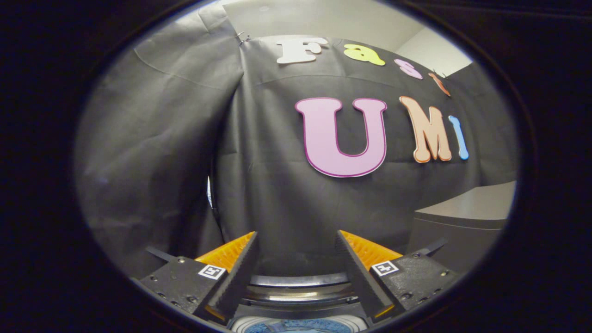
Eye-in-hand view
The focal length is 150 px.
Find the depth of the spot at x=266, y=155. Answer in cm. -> Roughly 45 cm from the viewpoint.
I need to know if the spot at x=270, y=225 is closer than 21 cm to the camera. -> no
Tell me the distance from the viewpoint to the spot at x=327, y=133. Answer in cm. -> 45 cm or so.
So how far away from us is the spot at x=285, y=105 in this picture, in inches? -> Roughly 18 in.
